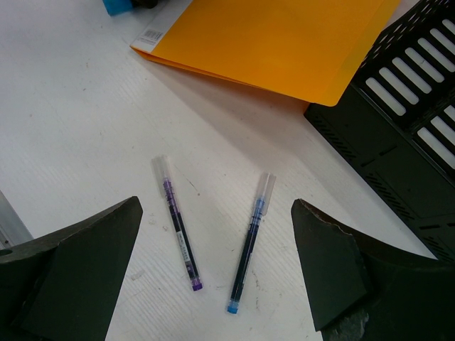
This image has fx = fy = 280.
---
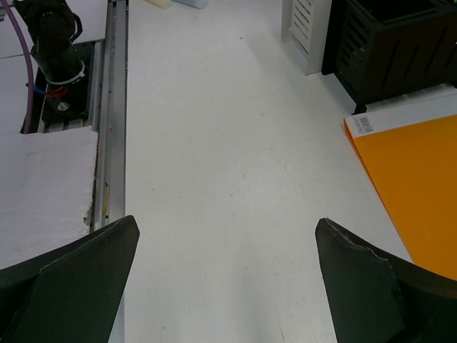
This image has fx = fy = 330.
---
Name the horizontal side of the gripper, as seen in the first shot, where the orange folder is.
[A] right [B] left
A
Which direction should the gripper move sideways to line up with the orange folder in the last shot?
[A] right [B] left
A
